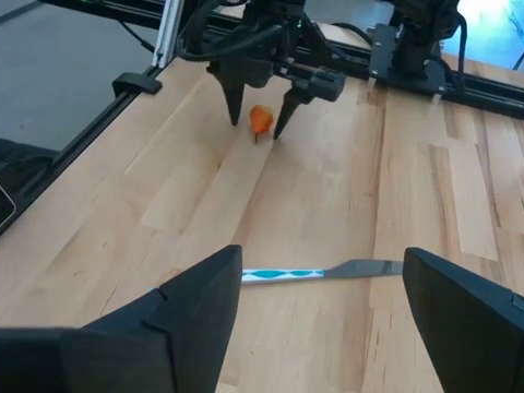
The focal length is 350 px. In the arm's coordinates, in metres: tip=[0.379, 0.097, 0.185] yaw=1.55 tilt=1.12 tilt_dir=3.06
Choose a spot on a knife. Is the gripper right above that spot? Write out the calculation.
Knife: at (358, 268)
Going straight down, the gripper lands: below the picture
Offset right in the picture ≈ 0.076 m
Offset up in the picture ≈ 0.125 m
Picture right, in the arm's axes = (cos(yaw), sin(yaw)) = (cos(1.55), sin(1.55)) = (0.021, 1.000)
Picture up, in the arm's axes = (-sin(yaw), cos(yaw)) = (-1.000, 0.021)
Move = offset right · picture right + offset up · picture up = 0.076 · (0.021, 1.000) + 0.125 · (-1.000, 0.021) = (-0.123, 0.079) m
New position = tip + move = (0.379, 0.097) + (-0.123, 0.079) = (0.256, 0.176) m
Length of the move = √((-0.123)² + 0.079²) = 0.146 m
Lined up (within 0.02 m)? 0.146 ≥ 0.02, so no
